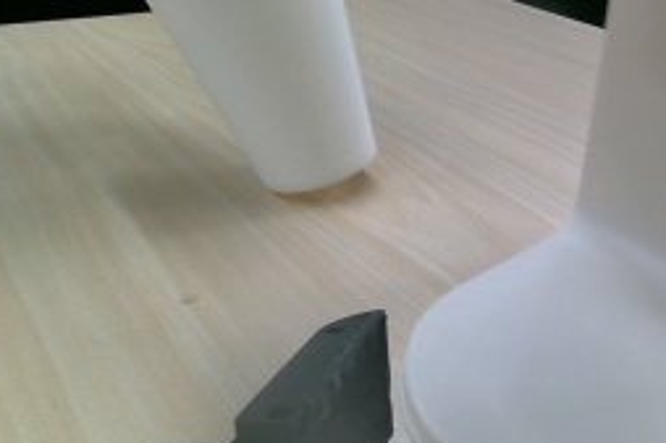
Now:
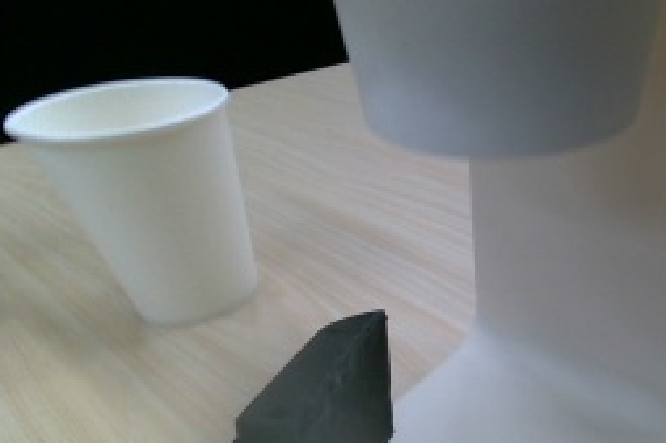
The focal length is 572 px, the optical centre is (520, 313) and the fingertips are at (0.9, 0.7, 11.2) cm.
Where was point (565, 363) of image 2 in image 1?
[660, 254]
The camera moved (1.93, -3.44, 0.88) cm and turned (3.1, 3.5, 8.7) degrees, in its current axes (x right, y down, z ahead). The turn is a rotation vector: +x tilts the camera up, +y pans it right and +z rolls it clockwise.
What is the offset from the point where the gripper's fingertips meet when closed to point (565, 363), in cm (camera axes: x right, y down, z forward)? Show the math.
In image 1: (660, 254)
Lens distortion: small
Without the rotation = (660, 254) rotated by (-3.1, -3.5, -8.7) degrees = (615, 268)
Disparity in y = 268 - 363 = -95 px
Pixels from centre = 268 - 313 = -45 px
Depth = (focal length × move down - pixels from centre × move ahead) / disparity = (572 × (-3.44) - (-45) × 0.88) / (-95) = (-1967.68 - (-39.6)) / (-95) = -1928.08 / (-95) = 20.3 cm
Right of the camera = (x - centre x) × depth / focal length = (565 - 520) × 20.3 / 572 = 1.6 cm
Down from the camera = (y - centre y) × depth / focal length = (363 - 313) × 20.3 / 572 = 1.8 cm
Offset = (right, down, depth) - fingertips = (1.6, 1.8, 20.3) - (0.9, 0.7, 11.2) = (0.7, 1.1, 9.1) cm
Between the fingers? no
